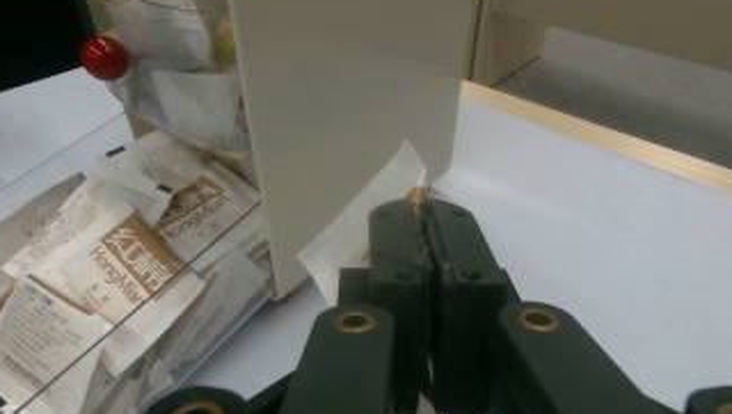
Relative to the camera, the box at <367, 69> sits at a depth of 22.6 cm.
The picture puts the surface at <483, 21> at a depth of 166.4 cm.
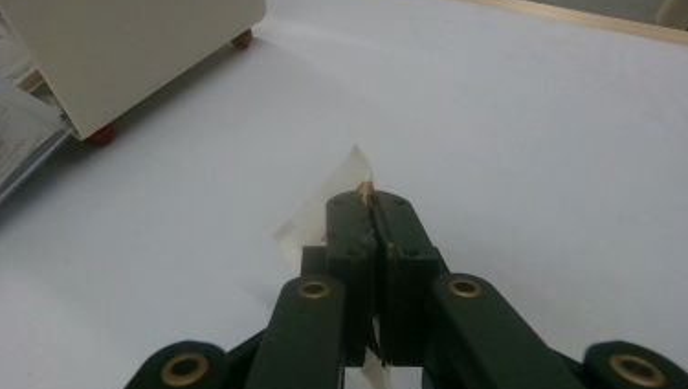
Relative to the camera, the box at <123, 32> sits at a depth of 19.4 cm.
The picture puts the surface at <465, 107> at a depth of 24.4 cm.
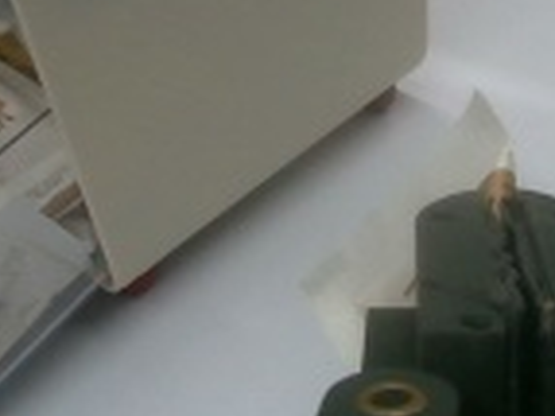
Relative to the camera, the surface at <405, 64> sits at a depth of 31.7 cm.
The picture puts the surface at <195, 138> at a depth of 25.3 cm.
